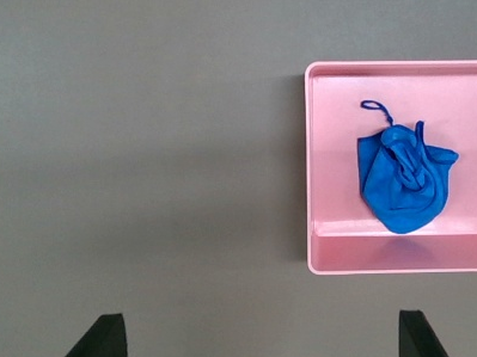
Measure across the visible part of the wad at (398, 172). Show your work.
True size ≈ 13.0 cm
Endpoints: (385, 225), (410, 128)
Size in the image = √((410 - 385)² + (225 - 128)²) = 100 px
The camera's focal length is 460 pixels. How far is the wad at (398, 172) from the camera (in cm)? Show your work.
Distance from the camera = focal length × true size / size in the image = 460 × 13.0 / 100 = 59.8 cm
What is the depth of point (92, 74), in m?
0.592
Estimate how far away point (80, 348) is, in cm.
12.6
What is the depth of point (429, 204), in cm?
58.2
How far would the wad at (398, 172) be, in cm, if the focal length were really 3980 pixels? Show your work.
Distance from the camera = focal length × true size / size in the image = 3980 × 13.0 / 100 = 517.4 cm
